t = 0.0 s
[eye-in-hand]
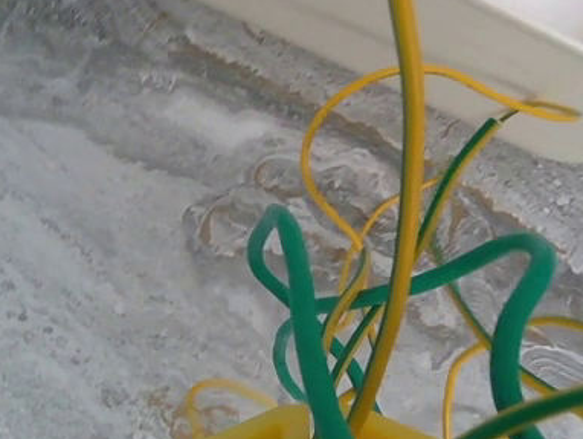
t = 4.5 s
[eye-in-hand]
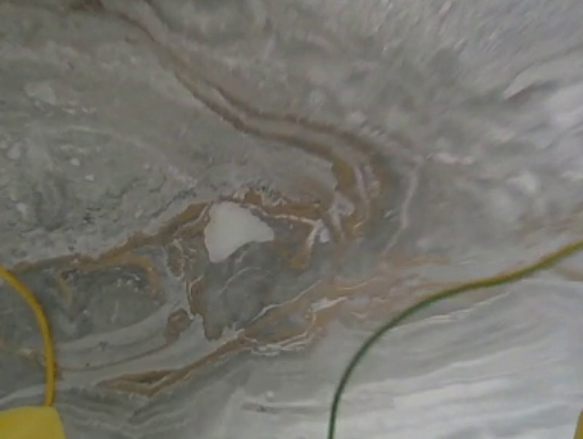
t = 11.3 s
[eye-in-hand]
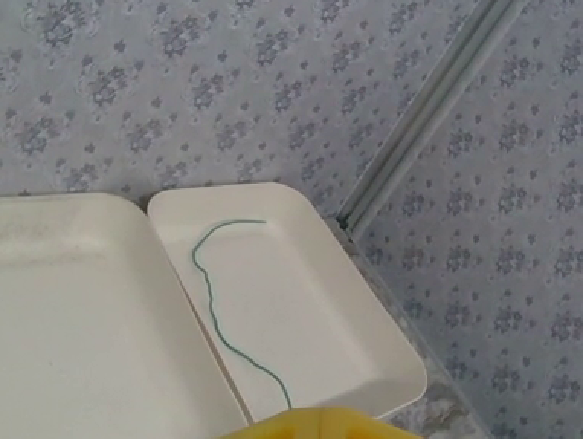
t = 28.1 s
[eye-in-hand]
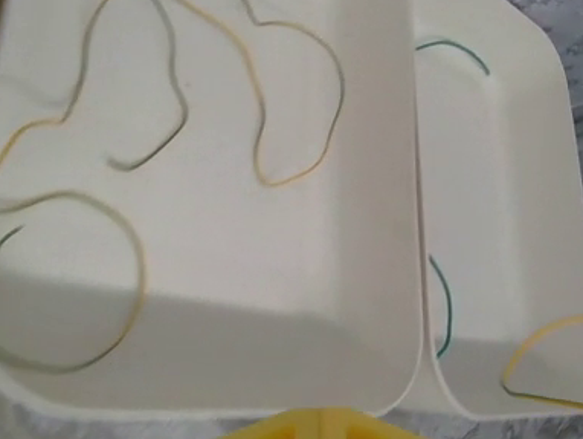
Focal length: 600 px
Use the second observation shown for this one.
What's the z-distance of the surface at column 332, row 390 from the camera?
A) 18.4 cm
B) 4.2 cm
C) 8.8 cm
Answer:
A)
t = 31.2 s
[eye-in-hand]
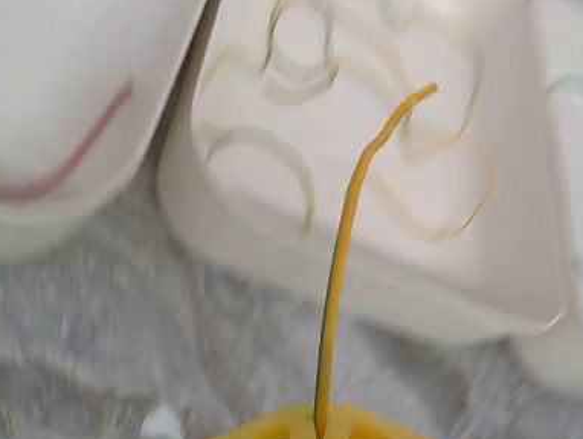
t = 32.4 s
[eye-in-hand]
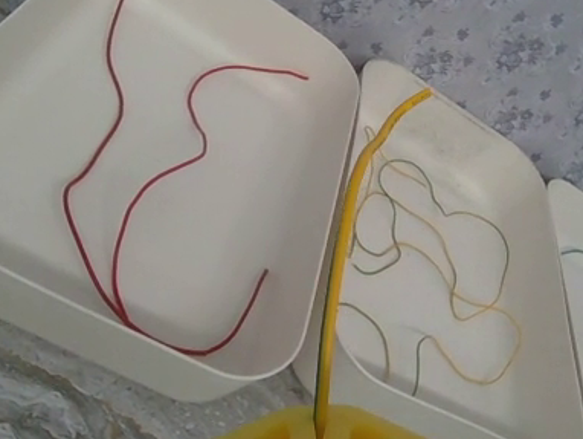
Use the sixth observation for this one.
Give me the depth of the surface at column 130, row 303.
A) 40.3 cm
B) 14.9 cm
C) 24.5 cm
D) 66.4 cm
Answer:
A)
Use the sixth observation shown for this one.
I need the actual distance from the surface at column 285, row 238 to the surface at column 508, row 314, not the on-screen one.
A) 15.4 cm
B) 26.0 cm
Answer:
B)
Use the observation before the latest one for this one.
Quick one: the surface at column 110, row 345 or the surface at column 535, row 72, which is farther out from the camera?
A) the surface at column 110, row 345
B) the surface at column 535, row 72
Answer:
B)
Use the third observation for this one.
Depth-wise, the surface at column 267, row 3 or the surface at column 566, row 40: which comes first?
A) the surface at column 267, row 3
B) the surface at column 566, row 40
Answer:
A)
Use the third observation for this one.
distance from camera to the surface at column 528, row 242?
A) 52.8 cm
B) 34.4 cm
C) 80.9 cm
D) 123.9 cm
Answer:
C)
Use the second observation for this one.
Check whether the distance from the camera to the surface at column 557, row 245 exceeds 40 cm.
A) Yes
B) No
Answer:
B)
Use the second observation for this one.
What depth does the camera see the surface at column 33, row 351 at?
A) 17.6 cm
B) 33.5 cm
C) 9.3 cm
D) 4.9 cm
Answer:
A)
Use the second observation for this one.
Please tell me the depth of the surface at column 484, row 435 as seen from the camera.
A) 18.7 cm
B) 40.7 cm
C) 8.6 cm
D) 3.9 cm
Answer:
A)
